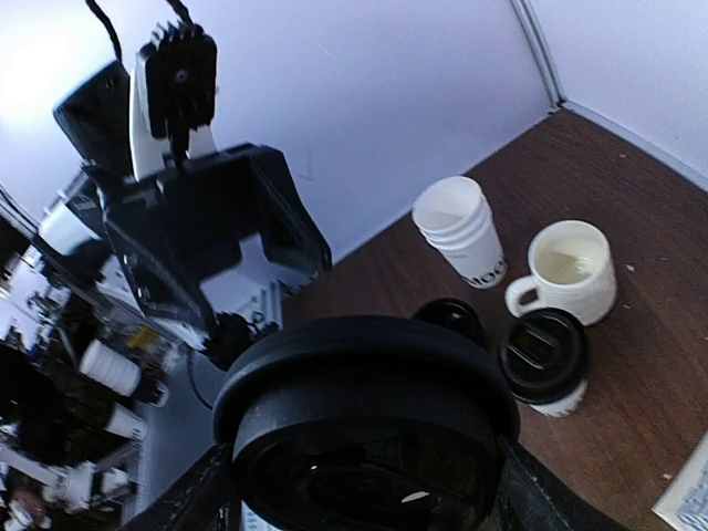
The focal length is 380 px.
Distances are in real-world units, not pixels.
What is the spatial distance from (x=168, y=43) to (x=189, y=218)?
0.096 m

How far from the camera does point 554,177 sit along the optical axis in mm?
543

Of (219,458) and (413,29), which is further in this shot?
(413,29)

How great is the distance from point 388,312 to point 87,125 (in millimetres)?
477

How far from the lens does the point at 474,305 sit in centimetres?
49.5

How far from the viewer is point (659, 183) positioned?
0.417 metres

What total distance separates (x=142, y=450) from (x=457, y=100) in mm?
1035

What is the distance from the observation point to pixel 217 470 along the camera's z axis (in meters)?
0.077

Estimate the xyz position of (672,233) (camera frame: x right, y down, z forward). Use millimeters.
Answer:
(406, -37, 370)

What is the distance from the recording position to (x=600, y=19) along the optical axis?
15.54 inches

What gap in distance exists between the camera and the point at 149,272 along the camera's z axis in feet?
0.579

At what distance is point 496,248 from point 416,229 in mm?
217

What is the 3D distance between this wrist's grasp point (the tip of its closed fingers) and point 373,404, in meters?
0.033

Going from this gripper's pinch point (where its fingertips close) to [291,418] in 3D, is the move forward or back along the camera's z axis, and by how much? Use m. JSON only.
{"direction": "back", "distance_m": 0.019}

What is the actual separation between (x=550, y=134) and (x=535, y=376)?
0.509 metres

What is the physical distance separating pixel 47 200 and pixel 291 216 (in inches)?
26.76

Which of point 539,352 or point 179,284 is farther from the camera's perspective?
point 539,352

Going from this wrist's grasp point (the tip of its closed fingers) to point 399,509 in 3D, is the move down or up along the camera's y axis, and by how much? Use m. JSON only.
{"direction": "down", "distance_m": 0.017}

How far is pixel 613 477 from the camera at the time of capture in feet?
0.885

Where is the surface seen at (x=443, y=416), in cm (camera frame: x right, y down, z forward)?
(1.8, 3.2, 7.3)

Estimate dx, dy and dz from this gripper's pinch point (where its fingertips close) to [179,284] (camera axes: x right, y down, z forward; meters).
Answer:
(-0.083, -0.044, 0.065)

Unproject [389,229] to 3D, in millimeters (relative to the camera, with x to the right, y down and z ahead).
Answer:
(56, -61, 699)

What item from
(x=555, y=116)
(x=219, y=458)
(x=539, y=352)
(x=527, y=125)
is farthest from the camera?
(x=527, y=125)

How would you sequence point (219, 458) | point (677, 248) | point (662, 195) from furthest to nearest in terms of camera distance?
point (662, 195) > point (677, 248) > point (219, 458)

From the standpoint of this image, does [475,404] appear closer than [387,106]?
Yes

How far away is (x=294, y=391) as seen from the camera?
0.256ft

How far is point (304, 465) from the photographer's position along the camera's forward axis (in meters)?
0.083
